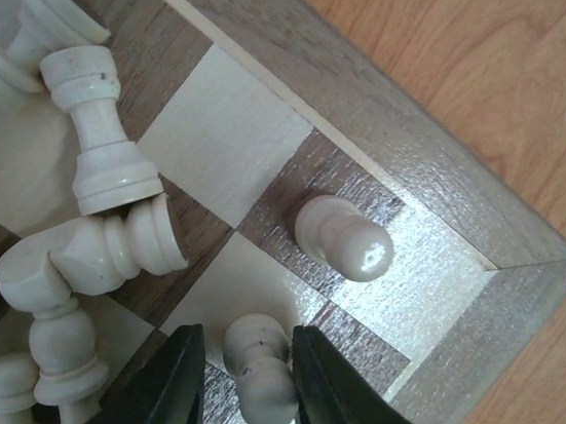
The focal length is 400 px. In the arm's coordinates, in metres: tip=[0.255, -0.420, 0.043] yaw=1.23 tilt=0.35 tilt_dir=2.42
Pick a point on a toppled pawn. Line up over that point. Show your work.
Toppled pawn: pixel (11, 375)
Where the gripper would land: (250, 349)
Gap right in the picture ≈ -0.052 m
Gap up in the picture ≈ -0.001 m
Picture right, in the arm's axes = (cos(yaw), sin(yaw)) = (cos(1.23), sin(1.23)) = (0.334, 0.942)
Picture up, in the arm's axes = (-sin(yaw), cos(yaw)) = (-0.942, 0.334)
Move = gap right × picture right + gap up × picture up = -0.052 × (0.334, 0.942) + (-0.001) × (-0.942, 0.334) = (-0.016, -0.049) m
New position = tip + move = (0.255, -0.420) + (-0.016, -0.049) = (0.239, -0.469) m
Distance to move = √((-0.016)² + (-0.049)²) = 0.052 m
Lined up before the move (within 0.02 m)? 0.052 ≥ 0.02, so no
